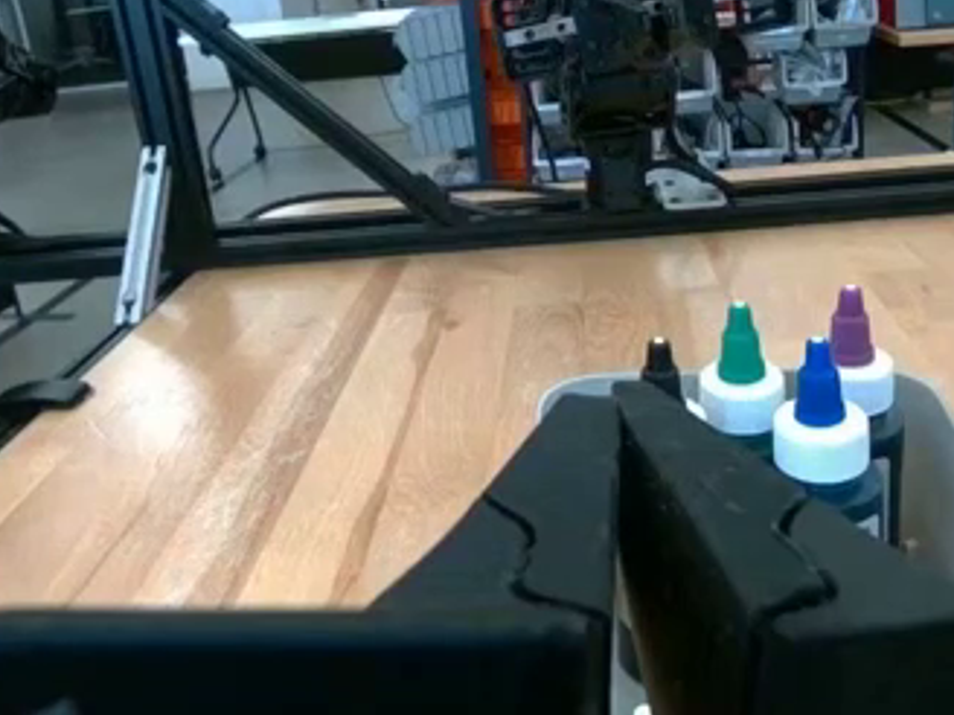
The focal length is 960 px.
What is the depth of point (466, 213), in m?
0.761
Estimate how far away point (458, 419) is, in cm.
50.1
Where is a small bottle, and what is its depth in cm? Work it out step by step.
Pixel: (821, 425)
Opposite edges: (776, 452), (867, 434)
Size in pixels = sqrt((867 - 776)^2 + (452 - 434)^2) = 93 px
Physical size ≈ 2.8 cm
Depth = focal length * physical size / size in pixels = 960 * 2.8 / 93 = 28.9 cm
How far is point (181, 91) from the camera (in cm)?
75.4
